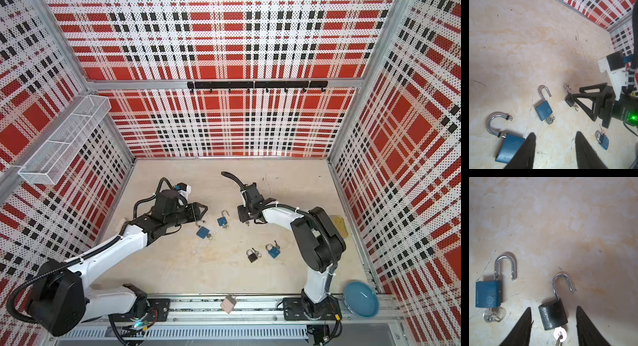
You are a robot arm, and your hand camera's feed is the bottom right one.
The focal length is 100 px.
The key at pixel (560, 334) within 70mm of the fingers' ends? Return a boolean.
True
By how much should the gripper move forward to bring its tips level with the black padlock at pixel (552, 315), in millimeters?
Approx. 15mm.
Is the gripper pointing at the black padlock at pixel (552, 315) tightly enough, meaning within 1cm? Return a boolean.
False
